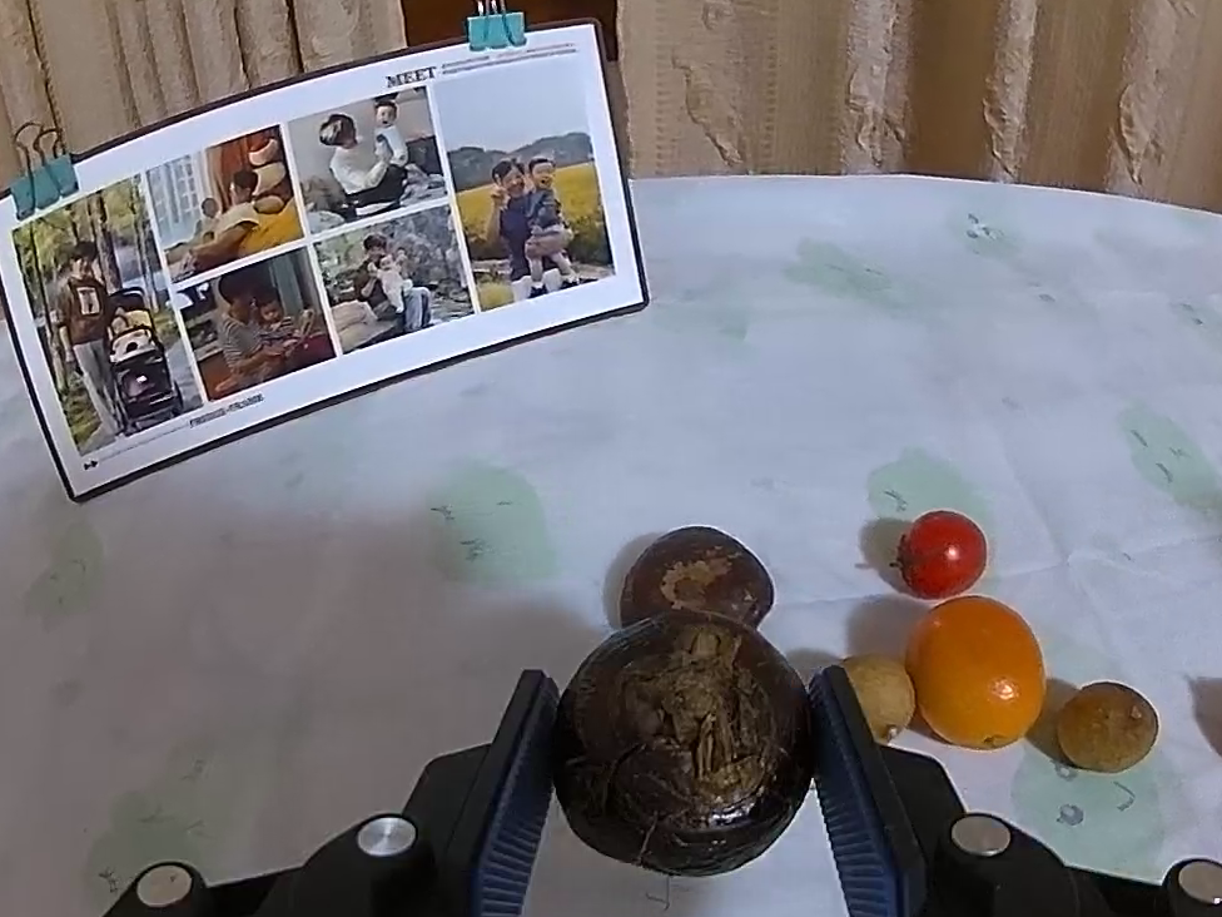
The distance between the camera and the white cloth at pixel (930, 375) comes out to 0.32 m.
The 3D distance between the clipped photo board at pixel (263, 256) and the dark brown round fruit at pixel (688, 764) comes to 0.28 m.
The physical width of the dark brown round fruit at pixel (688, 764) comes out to 0.04 m.
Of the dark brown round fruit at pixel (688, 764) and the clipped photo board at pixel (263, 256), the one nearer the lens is the dark brown round fruit.
